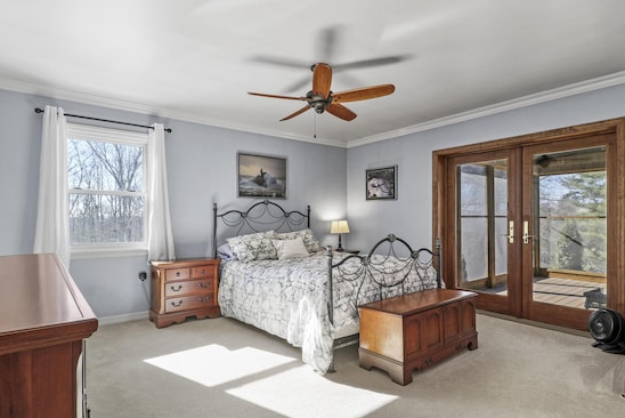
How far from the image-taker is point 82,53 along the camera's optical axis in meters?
3.06

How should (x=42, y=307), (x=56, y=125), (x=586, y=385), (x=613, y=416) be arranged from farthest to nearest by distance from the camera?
(x=56, y=125), (x=586, y=385), (x=613, y=416), (x=42, y=307)

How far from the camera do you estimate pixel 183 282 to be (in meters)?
4.25

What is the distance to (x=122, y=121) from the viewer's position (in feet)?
14.3

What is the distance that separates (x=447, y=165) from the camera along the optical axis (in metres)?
5.33

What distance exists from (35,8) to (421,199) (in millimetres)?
4760

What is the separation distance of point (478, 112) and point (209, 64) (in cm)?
340

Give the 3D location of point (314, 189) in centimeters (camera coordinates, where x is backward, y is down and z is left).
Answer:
(-623, -34, -2)

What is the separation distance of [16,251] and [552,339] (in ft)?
18.4

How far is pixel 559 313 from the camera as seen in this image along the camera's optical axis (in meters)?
4.20

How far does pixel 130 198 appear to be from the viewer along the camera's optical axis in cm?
451

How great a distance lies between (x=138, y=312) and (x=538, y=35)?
4904 millimetres

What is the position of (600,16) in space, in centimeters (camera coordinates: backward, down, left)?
(-260, -133, -199)

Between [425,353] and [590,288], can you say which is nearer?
[425,353]

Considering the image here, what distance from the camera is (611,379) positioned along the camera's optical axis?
2875mm

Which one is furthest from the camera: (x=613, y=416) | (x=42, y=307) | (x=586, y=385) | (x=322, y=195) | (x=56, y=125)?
(x=322, y=195)

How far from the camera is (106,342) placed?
3.57m

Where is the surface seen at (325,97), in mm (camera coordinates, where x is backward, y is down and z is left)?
(-3104, -939, -108)

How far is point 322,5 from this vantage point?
2416mm

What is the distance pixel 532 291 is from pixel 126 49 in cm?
500

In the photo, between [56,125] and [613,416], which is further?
[56,125]

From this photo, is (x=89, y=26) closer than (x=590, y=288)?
Yes

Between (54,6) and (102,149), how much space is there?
86.6 inches
